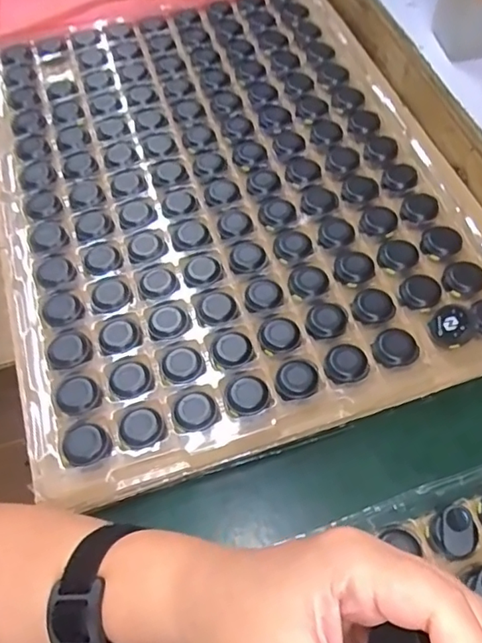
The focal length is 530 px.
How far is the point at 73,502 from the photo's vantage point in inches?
12.91

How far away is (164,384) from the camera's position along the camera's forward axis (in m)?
0.364

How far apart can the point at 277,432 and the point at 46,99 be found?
0.411 meters

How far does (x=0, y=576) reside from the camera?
272 mm

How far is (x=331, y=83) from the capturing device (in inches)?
20.36

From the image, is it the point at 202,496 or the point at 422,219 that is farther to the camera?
the point at 422,219

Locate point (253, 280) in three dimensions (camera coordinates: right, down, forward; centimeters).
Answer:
(1.0, -2.9, 40.7)

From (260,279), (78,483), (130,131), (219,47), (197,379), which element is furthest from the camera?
(219,47)

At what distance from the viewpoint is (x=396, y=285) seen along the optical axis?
0.395 meters

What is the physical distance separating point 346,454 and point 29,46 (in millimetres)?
521

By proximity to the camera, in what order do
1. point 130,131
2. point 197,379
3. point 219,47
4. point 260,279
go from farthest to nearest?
point 219,47
point 130,131
point 260,279
point 197,379

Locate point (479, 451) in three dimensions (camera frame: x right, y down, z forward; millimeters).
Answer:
(162, 89, 346)

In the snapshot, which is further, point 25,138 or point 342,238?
point 25,138

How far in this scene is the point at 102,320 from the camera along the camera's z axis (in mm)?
398

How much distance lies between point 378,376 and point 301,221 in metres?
0.148

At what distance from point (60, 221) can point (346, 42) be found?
0.335m

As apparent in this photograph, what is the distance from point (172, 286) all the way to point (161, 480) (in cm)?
14.6

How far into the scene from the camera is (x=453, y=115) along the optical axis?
447mm

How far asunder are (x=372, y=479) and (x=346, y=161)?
0.271 meters

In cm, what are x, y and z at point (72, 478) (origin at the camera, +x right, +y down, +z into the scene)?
(-10.5, 10.0, 33.1)

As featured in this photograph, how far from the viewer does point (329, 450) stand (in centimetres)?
35.8

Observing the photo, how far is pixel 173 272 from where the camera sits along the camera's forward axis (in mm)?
419
